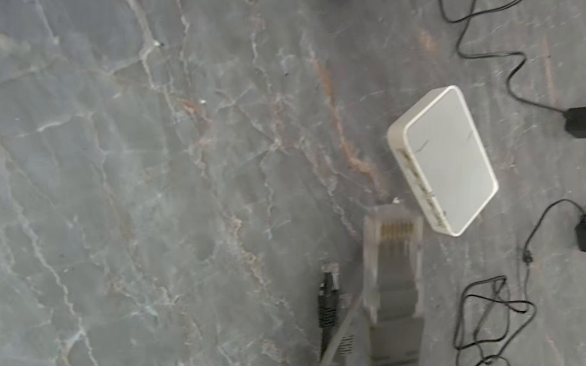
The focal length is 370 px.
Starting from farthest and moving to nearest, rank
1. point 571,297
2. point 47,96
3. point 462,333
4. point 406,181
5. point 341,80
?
point 571,297
point 462,333
point 406,181
point 341,80
point 47,96

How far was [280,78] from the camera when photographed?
0.25m

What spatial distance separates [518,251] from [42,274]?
0.39 meters

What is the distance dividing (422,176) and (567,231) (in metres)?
0.27

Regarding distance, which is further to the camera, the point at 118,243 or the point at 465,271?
the point at 465,271

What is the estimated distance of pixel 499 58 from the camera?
328 mm

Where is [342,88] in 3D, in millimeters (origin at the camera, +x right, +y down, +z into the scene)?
(38, -63, 270)

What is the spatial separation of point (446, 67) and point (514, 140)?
4.56 inches

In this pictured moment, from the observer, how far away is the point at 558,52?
36.2cm

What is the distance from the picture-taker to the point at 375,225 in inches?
3.13

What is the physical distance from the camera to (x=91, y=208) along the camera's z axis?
0.735 feet

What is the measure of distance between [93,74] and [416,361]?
208 millimetres

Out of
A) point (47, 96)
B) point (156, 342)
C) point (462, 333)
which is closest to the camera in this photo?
point (47, 96)

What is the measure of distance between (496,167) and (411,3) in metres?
0.17

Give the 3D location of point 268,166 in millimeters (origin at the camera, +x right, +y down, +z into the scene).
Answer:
(-12, -10, 255)

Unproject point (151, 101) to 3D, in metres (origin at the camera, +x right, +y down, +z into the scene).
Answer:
(-0.071, -0.041, 0.230)

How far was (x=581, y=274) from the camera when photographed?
409mm

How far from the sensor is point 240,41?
0.802 ft

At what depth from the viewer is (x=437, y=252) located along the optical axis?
1.025 ft

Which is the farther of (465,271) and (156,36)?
(465,271)

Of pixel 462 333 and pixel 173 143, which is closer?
pixel 173 143

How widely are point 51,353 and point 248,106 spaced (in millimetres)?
158

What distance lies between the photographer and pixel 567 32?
0.37m
